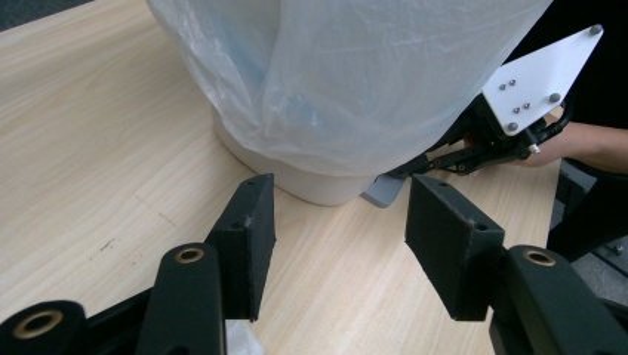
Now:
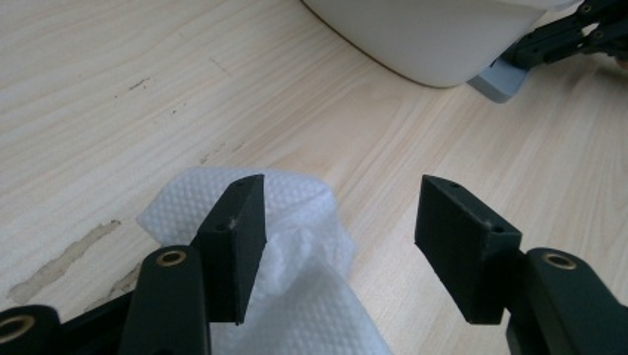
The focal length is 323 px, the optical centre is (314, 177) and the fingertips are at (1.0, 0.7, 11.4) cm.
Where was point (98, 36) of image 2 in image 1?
[75, 210]
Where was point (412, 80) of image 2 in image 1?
[313, 203]
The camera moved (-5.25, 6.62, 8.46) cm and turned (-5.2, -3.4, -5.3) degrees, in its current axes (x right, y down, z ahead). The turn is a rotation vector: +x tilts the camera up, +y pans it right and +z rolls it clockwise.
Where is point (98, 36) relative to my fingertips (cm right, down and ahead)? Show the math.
Same point in image 1: (75, 210)
Lens distortion: small
With the camera's turn undone = (75, 210) rotated by (5.2, 3.4, 5.3) degrees = (103, 159)
Disparity in y = 159 - 36 = 123 px
Pixels from centre = 159 - 177 = -18 px
Depth = (focal length * move down - pixels from centre * move ahead) / disparity = (323 * 6.62 - (-18) * 8.46) / 123 = (2138.26 - (-152.28)) / 123 = 2290.54 / 123 = 18.6 cm
Right of the camera ~ -12.6 cm
Down from the camera ~ -8.3 cm
From the fingertips = (right, down, depth) - fingertips = (-12.6, -8.3, 18.6) - (1.0, 0.7, 11.4) = (-13.6, -9.0, 7.2) cm
Between the fingers? no
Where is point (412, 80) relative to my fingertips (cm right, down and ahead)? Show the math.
Same point in image 1: (313, 203)
Lens distortion: small
With the camera's turn undone = (313, 203) rotated by (5.2, 3.4, 5.3) degrees = (331, 174)
Disparity in y = 174 - 80 = 94 px
Pixels from centre = 174 - 177 = -3 px
Depth = (focal length * move down - pixels from centre * move ahead) / disparity = (323 * 6.62 - (-3) * 8.46) / 94 = (2138.26 - (-25.38)) / 94 = 2163.64 / 94 = 23.0 cm
Right of the camera = (x - centre x) * depth / focal length = (412 - 314) * 23.0 / 323 = 7.0 cm
Down from the camera = (y - centre y) * depth / focal length = (80 - 177) * 23.0 / 323 = -6.9 cm
From the fingertips = (right, down, depth) - fingertips = (7.0, -6.9, 23.0) - (1.0, 0.7, 11.4) = (6.0, -7.6, 11.6) cm
Between the fingers? no
